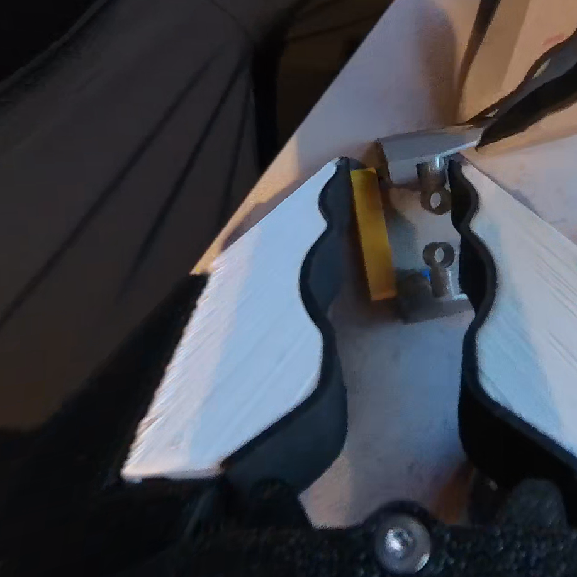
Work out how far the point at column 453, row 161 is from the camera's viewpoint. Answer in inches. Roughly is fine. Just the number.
5
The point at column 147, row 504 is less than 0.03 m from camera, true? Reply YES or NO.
NO
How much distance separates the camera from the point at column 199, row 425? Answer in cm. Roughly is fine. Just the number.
7
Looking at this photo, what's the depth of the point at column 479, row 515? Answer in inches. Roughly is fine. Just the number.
6
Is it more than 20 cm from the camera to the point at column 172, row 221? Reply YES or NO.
YES
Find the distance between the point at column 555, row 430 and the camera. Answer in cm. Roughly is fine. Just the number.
6
